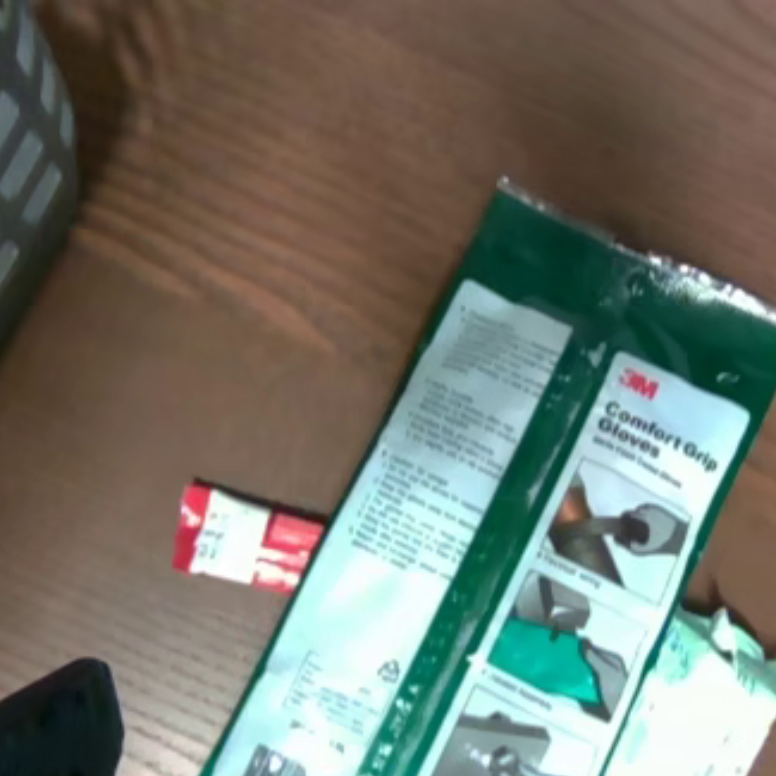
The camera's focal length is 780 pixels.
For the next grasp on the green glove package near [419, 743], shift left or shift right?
Confirmed: left.
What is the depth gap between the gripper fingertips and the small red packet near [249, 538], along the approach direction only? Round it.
The small red packet near [249, 538] is 18 cm ahead.
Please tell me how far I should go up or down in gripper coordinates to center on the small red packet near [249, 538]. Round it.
The up/down move of the end effector in its own frame that lines it up with the small red packet near [249, 538] is 10 cm down.
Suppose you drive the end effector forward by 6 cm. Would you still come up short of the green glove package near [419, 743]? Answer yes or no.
yes
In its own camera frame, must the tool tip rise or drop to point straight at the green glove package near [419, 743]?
Head down to aim at the green glove package near [419, 743].
